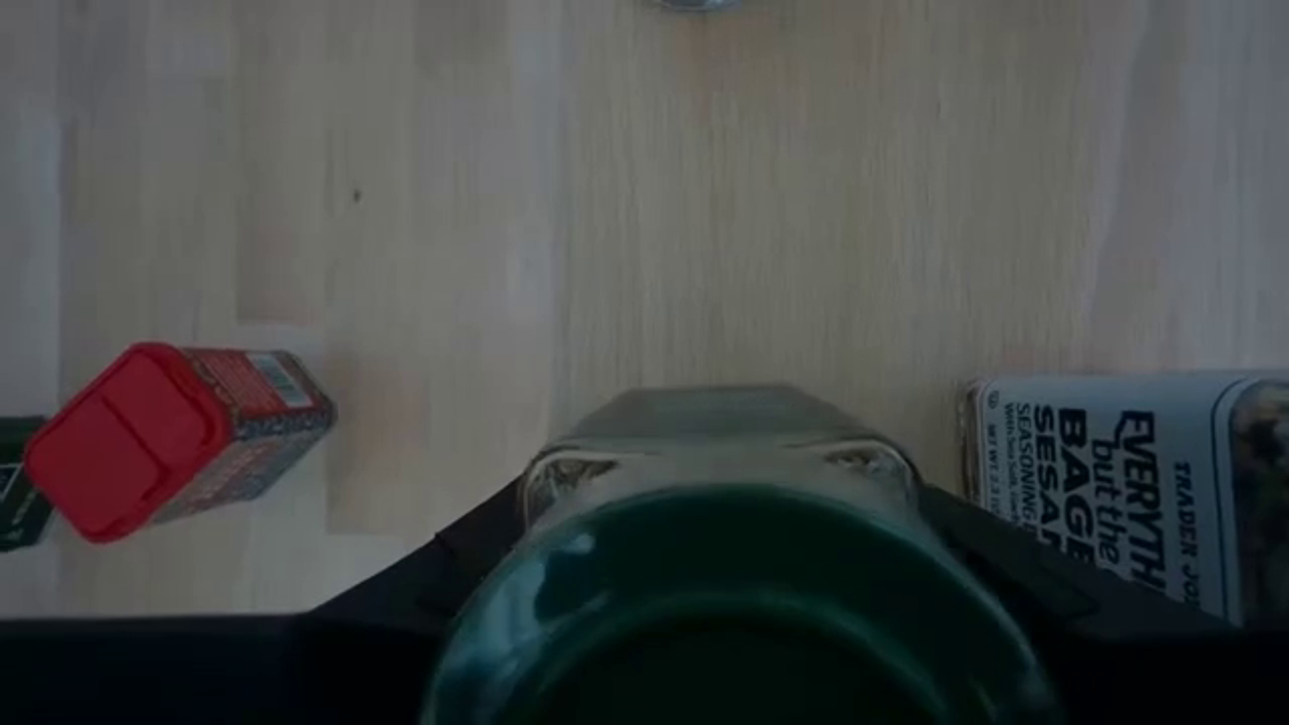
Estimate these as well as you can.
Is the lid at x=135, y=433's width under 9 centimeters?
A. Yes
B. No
A
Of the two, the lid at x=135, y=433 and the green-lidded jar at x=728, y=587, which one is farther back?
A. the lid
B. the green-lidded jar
A
